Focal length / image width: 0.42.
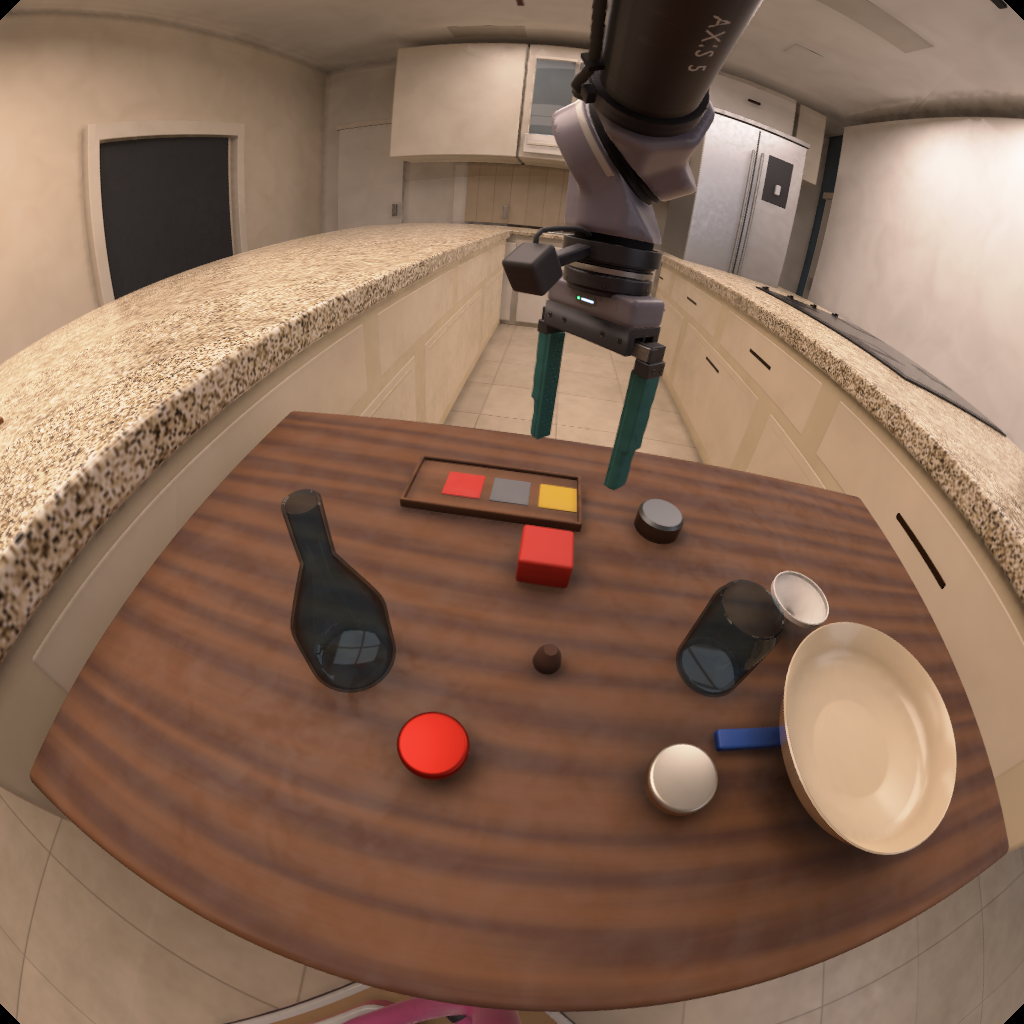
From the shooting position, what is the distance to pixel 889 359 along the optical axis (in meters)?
1.333

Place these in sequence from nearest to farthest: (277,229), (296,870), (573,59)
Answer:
(296,870) → (573,59) → (277,229)

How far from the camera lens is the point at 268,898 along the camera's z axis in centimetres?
17.8

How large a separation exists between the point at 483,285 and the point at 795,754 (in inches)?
122.47

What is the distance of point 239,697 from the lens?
29.9cm

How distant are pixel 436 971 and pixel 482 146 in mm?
4582

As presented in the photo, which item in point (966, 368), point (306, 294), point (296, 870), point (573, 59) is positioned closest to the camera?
point (296, 870)

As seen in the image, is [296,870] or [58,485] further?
[58,485]

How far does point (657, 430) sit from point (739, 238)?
89.87 inches

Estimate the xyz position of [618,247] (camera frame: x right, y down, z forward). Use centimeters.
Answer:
(6.6, -16.4, 22.5)

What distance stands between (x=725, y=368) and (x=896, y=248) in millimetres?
2196

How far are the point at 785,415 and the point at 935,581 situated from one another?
0.949m

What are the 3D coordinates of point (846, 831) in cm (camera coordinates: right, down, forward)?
(26.2, 25.0, 19.4)

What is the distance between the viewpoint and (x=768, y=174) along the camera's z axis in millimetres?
2435

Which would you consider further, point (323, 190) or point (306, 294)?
point (323, 190)

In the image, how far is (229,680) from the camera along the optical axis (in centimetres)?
30.8

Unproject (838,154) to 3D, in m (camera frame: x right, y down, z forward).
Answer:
(3.594, -3.935, 2.508)

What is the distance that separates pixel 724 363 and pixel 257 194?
4318mm

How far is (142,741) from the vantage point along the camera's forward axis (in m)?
0.239

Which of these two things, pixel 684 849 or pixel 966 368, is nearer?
pixel 684 849

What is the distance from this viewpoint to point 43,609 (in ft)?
0.856

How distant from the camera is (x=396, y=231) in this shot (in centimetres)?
270.0

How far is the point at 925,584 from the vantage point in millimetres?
655
